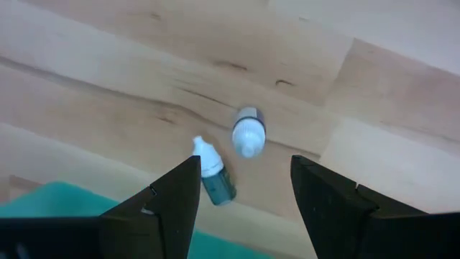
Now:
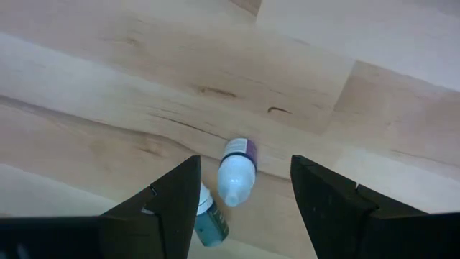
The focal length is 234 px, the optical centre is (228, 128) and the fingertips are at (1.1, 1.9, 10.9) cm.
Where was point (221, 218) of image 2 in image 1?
[231, 181]
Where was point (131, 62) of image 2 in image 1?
[153, 36]
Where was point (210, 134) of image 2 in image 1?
[222, 104]
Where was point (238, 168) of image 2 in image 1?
[250, 128]
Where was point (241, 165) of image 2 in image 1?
[253, 127]
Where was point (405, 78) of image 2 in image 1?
[396, 55]
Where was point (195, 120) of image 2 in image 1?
[209, 91]
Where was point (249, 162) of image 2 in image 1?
[259, 125]
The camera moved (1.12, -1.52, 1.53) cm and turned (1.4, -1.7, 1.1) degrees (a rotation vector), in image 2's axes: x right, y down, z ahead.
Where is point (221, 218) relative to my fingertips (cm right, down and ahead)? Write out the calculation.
Match in image 1: (231, 181)
Lens distortion: small
With the camera's turn undone = (231, 181) rotated by (-1.4, 1.7, -1.1) degrees = (239, 187)
Parallax in y = 187 − 218 = -31 px
Pixels from centre = 187 − 128 = 59 px
Depth = (focal length × move down − pixels from centre × move ahead) ÷ parallax = (234 × (-1.52) − 59 × 1.53) ÷ (-31) = (-355.68 − 90.27) ÷ (-31) = -445.95 ÷ (-31) = 14.4 cm
Right of the camera = (x − centre x) × depth ÷ focal length = (221 − 228) × 14.4 ÷ 234 = -0.4 cm
Down from the camera = (y − centre y) × depth ÷ focal length = (218 − 128) × 14.4 ÷ 234 = 5.5 cm
From the fingertips = (right, down, depth) − fingertips = (-0.4, 5.5, 14.4) − (1.1, 1.9, 10.9) = (-1.5, 3.6, 3.5) cm
Is that point where the fingertips would close? no
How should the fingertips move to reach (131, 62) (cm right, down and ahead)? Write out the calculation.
Match in image 1: (153, 36)
Lens distortion: small
With the camera's turn undone = (153, 36) rotated by (-1.4, 1.7, -1.1) degrees = (160, 45)
Parallax in x = 160 − 131 = 29 px
Pixels from centre = 160 − 228 = -68 px
Depth = (focal length × move right − pixels from centre × move ahead) ÷ parallax = (234 × 1.12 − (-68) × 1.53) ÷ 29 = (262.08 − (-104.04)) ÷ 29 = 366.12 ÷ 29 = 12.6 cm
Right of the camera = (x − centre x) × depth ÷ focal length = (131 − 228) × 12.6 ÷ 234 = -5.2 cm
Down from the camera = (y − centre y) × depth ÷ focal length = (62 − 128) × 12.6 ÷ 234 = -3.6 cm
From the fingertips = (right, down, depth) − fingertips = (-5.2, -3.6, 12.6) − (1.1, 1.9, 10.9) = (-6.3, -5.5, 1.7) cm
Is that point where the fingertips would close? no
